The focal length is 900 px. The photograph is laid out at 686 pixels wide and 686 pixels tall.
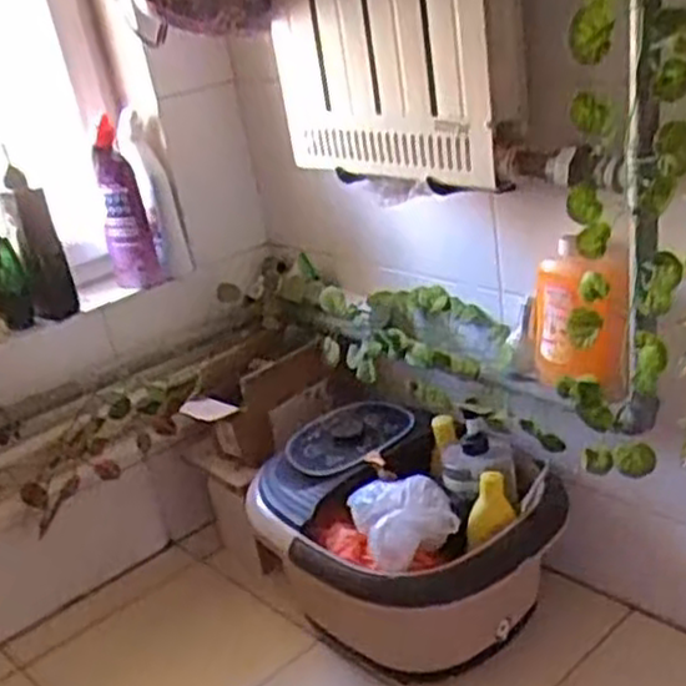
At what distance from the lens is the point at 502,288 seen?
1.12 meters

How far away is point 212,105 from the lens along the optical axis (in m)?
1.41

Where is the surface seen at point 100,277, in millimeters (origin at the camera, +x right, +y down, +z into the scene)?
(-348, -91, 1346)

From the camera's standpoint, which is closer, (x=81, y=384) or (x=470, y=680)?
(x=470, y=680)

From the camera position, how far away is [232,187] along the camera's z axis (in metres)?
1.53

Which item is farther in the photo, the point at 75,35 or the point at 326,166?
the point at 75,35

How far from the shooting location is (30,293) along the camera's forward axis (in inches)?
50.19

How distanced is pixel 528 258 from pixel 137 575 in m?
0.75

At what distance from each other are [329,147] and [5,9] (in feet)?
1.85

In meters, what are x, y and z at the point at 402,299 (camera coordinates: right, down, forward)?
(0.085, -0.059, 1.265)

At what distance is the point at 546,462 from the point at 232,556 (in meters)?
0.56

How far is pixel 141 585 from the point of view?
134.4 centimetres

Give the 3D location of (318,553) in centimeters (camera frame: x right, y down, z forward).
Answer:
(-2.8, 25.0, 105.3)

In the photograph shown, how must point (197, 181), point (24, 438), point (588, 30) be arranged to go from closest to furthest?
point (588, 30)
point (24, 438)
point (197, 181)

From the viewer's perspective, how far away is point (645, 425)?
95.3cm

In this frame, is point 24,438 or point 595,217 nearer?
point 595,217

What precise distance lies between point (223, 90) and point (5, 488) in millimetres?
668

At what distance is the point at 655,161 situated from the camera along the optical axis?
0.81m

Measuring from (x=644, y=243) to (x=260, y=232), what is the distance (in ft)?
2.78

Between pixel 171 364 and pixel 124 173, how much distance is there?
0.913 ft

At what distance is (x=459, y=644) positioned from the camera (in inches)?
43.18

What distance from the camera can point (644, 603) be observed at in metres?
1.11

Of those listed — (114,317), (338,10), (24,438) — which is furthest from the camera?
(114,317)
